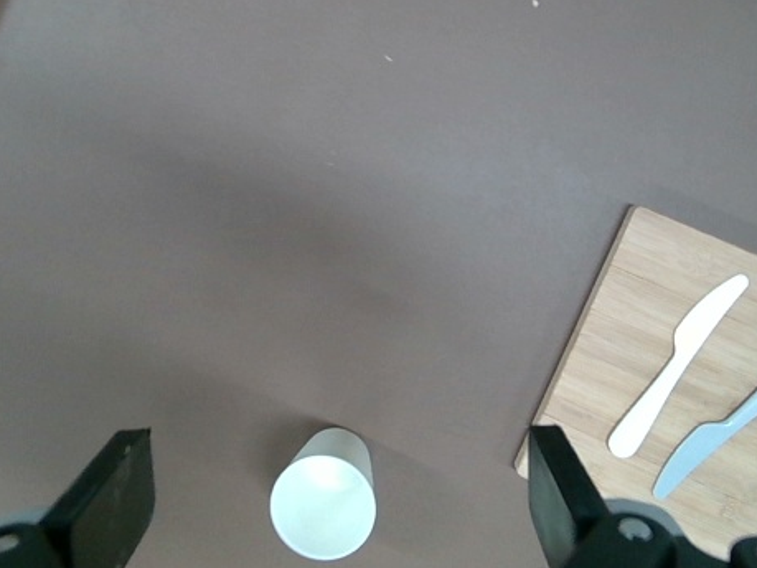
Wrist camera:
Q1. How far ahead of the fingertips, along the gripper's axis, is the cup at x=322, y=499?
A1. About 30.7 cm

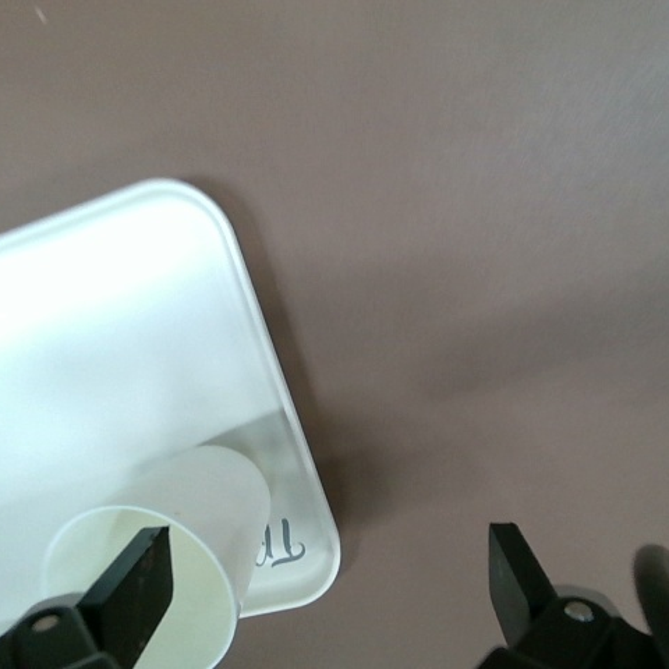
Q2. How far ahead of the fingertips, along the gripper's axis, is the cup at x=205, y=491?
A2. About 5.9 cm

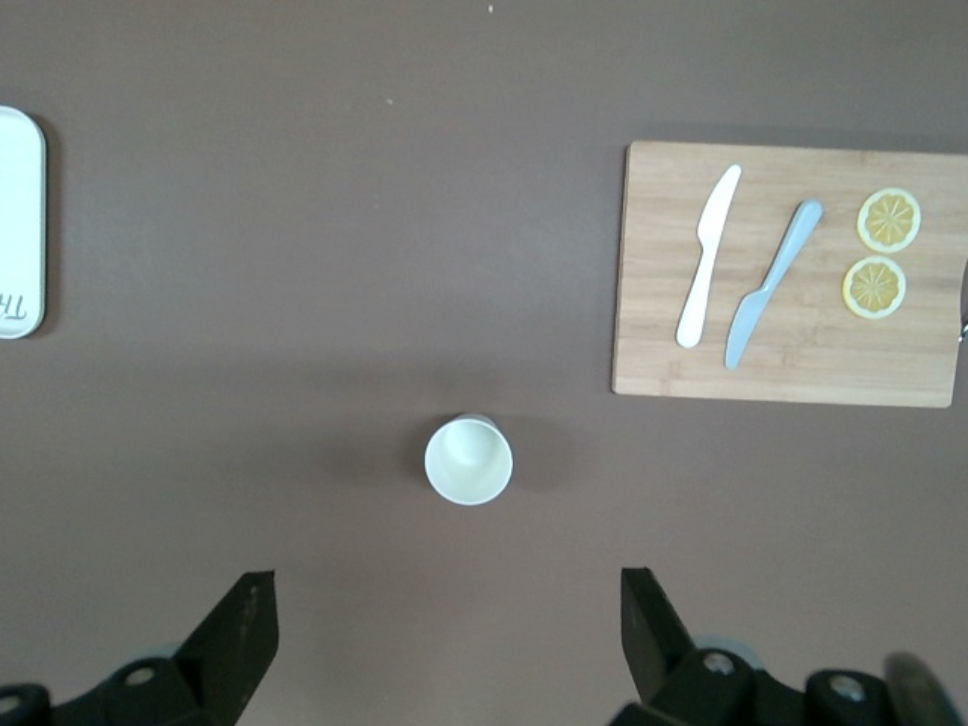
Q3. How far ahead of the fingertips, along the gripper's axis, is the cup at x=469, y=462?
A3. About 37.7 cm

